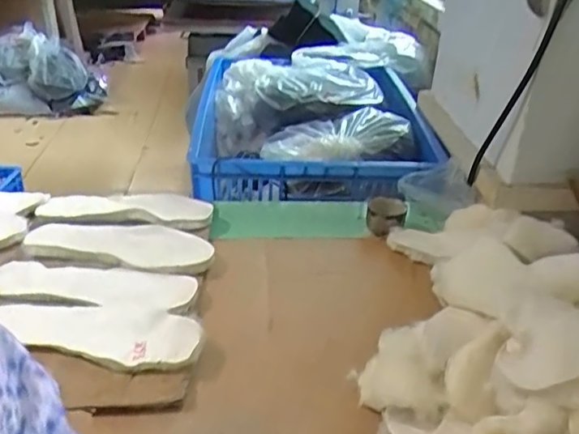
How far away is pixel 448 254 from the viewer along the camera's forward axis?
2.663 ft

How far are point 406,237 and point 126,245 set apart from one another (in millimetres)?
416

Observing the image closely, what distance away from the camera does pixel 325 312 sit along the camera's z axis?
762 millimetres

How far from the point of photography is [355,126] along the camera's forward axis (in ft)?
3.945

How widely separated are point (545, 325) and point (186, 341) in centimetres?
37.8

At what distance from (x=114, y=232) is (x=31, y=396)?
1.914 ft

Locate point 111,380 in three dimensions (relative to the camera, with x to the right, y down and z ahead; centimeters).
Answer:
(-19.1, 17.7, 61.6)

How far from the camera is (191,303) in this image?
0.728 meters

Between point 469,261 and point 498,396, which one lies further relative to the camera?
point 469,261

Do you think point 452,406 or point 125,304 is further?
point 125,304

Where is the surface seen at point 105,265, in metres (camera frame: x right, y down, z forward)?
(-0.258, 0.068, 0.802)

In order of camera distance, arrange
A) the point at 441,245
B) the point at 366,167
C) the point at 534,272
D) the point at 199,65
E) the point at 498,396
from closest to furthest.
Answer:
the point at 498,396
the point at 534,272
the point at 441,245
the point at 366,167
the point at 199,65

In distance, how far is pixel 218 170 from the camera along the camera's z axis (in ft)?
3.345

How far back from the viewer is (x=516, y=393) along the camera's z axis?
20.51 inches

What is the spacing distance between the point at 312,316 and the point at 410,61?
3.439ft

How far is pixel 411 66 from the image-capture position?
157.8 centimetres

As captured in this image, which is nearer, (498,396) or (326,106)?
(498,396)

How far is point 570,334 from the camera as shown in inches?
21.28

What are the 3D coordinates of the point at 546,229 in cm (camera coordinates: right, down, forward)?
(36.2, 1.8, 80.7)

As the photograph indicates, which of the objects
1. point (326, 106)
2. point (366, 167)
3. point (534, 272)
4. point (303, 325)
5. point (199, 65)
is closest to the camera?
point (534, 272)

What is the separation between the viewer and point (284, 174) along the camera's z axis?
3.346 feet

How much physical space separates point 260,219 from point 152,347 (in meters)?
0.398

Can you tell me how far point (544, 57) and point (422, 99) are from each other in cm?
52.1
